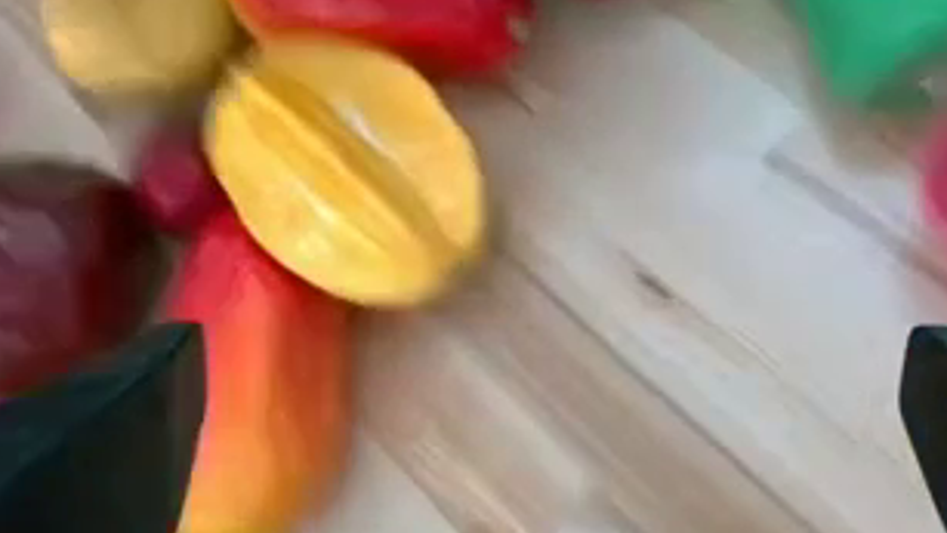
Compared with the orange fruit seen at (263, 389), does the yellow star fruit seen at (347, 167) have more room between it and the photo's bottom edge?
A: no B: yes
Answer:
B
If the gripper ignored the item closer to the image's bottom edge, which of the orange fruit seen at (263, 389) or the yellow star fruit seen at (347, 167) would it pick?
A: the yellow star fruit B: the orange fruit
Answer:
A
